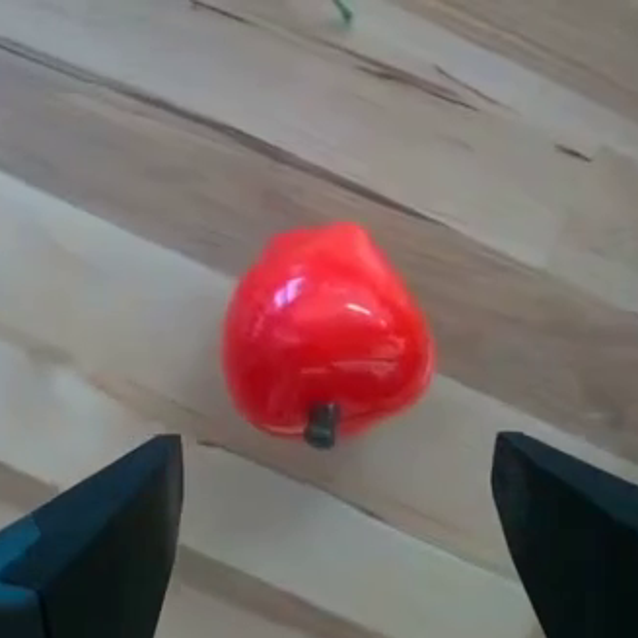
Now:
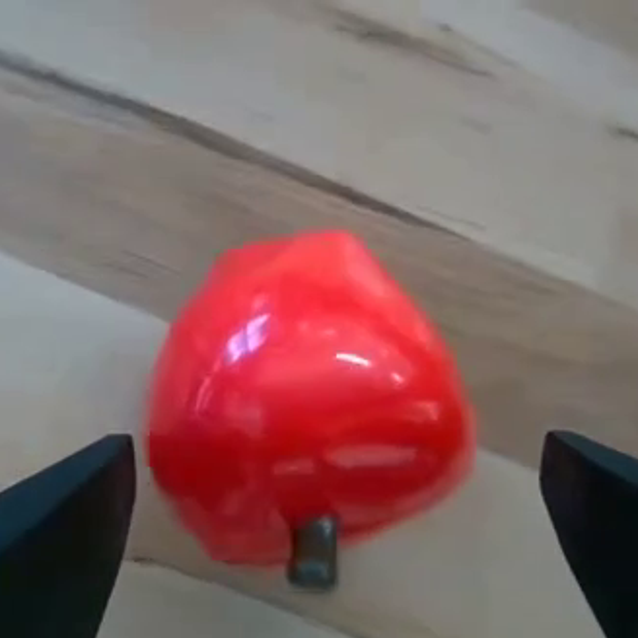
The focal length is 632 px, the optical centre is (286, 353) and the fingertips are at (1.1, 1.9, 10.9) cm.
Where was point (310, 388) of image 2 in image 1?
[326, 324]
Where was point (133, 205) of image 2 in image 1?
[215, 197]
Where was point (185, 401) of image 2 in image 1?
[247, 330]
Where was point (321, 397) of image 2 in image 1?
[333, 330]
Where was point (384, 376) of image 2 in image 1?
[375, 320]
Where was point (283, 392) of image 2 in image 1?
[309, 326]
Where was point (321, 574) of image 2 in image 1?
[326, 436]
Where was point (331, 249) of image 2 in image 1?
[347, 237]
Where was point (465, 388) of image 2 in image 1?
[437, 333]
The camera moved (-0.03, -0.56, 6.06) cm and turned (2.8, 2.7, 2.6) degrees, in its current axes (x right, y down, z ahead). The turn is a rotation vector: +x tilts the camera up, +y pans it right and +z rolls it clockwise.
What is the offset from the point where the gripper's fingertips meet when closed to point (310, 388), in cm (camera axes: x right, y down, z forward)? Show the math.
Match in image 1: (326, 324)
Lens distortion: small
Corrected for the turn = (326, 324) rotated by (-2.8, -2.7, -2.6) degrees = (295, 354)
Shift in y = 354 - 388 = -34 px
Pixels from centre = 354 - 353 = 1 px
Depth = (focal length × move down - pixels from centre × move ahead) / shift = (632 × (-0.56) - 1 × 6.06) / (-34) = (-353.92 - 6.06) / (-34) = -359.98 / (-34) = 10.6 cm
Right of the camera = (x - centre x) × depth / focal length = (310 - 286) × 10.6 / 632 = 0.4 cm
Down from the camera = (y - centre y) × depth / focal length = (388 - 353) × 10.6 / 632 = 0.6 cm
From the fingertips = (right, down, depth) - fingertips = (0.4, 0.6, 10.6) - (1.1, 1.9, 10.9) = (-0.7, -1.3, -0.3) cm
If I closed now, would that point be between the fingertips? maybe
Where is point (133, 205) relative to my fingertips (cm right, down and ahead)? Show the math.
Match in image 1: (215, 197)
Lens distortion: small
Corrected for the turn = (215, 197) rotated by (-2.8, -2.7, -2.6) degrees = (179, 233)
Shift in x = 179 - 133 = 46 px
Pixels from centre = 179 - 286 = -107 px
Depth = (focal length × move right - pixels from centre × move ahead) / shift = (632 × (-0.03) - (-107) × 6.06) / 46 = (-18.96 - (-648.42)) / 46 = 629.46 / 46 = 13.7 cm
Right of the camera = (x - centre x) × depth / focal length = (133 - 286) × 13.7 / 632 = -3.3 cm
Down from the camera = (y - centre y) × depth / focal length = (205 - 353) × 13.7 / 632 = -3.2 cm
From the fingertips = (right, down, depth) - fingertips = (-3.3, -3.2, 13.7) - (1.1, 1.9, 10.9) = (-4.4, -5.1, 2.8) cm
If I closed now, would that point be between the fingertips? no
